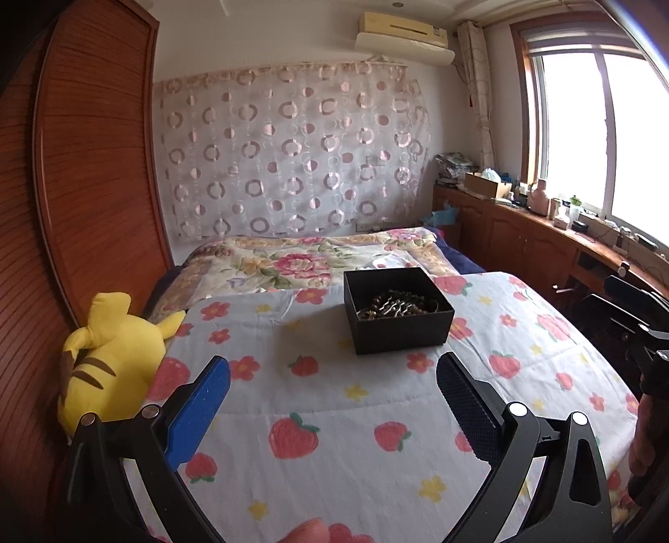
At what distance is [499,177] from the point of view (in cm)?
147.2

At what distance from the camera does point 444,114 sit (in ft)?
6.067

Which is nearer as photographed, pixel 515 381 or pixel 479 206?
pixel 515 381

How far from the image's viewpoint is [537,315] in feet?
1.181

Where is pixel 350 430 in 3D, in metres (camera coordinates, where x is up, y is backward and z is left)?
(-0.144, -0.225, -0.016)

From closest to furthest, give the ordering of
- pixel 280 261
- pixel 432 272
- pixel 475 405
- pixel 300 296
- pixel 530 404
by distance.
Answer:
1. pixel 475 405
2. pixel 530 404
3. pixel 300 296
4. pixel 432 272
5. pixel 280 261

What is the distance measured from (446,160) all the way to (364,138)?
30.27 inches

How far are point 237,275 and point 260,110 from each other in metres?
1.440

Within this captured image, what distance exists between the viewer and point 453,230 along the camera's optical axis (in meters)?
1.871

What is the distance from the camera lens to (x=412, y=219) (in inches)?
88.84

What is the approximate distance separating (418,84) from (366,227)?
1.469m

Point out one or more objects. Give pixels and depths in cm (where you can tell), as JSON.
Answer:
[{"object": "floral quilt", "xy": [310, 259], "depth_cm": 124.7}, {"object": "wooden wardrobe", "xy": [84, 188]}, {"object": "wooden counter", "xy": [544, 234], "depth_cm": 109.1}, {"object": "yellow plush toy", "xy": [111, 359]}, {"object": "open black box", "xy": [397, 311]}]

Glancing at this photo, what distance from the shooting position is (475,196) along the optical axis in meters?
1.651

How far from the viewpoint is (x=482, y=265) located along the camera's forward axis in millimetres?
1691

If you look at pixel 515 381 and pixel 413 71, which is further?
pixel 413 71

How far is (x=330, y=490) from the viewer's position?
16.8cm

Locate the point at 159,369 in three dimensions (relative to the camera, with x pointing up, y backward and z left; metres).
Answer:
(-0.119, -0.283, 0.243)

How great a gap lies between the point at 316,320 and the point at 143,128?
1214 mm
